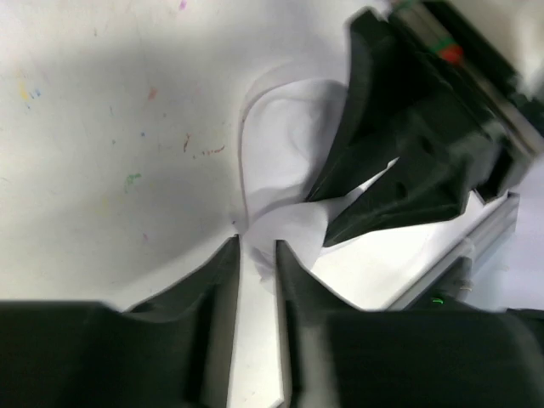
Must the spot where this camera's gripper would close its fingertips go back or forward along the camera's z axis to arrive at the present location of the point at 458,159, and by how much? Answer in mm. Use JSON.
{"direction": "back", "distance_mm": 48}

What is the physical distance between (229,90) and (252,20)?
3.7cm

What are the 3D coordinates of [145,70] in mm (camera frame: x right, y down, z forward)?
(-54, -59, 144)

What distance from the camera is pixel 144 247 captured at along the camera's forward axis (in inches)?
6.44

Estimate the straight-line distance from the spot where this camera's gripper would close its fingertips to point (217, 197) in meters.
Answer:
0.047

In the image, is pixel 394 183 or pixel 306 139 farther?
pixel 306 139

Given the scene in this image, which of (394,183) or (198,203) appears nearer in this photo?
(394,183)

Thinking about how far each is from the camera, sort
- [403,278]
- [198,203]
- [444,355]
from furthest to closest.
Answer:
1. [403,278]
2. [198,203]
3. [444,355]

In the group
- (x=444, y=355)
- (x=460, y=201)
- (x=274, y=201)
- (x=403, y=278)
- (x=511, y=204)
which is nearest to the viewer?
(x=444, y=355)

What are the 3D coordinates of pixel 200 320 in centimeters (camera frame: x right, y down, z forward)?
(-1.4, 2.2, 6.4)

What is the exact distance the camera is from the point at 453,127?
9.8cm

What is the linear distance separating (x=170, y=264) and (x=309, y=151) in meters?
0.107

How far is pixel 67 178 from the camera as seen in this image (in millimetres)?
135

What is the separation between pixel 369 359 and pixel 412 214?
0.163 metres

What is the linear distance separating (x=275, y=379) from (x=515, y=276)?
0.560 metres

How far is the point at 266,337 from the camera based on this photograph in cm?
23.9

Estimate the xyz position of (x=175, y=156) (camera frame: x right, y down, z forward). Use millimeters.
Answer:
(-47, -24, 162)

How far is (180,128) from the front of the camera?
0.160m

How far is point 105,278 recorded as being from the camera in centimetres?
15.5

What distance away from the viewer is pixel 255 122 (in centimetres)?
18.7

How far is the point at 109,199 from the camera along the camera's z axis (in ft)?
0.484

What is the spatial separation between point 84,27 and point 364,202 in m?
0.140

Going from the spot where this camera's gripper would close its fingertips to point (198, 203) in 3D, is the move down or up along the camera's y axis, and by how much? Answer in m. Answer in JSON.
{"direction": "up", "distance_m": 0.019}

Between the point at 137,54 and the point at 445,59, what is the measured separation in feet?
0.391

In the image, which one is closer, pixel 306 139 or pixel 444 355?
pixel 444 355

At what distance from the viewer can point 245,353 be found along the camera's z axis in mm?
229

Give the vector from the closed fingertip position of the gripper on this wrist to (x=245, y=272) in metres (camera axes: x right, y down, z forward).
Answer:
(-0.010, 0.024, 0.061)
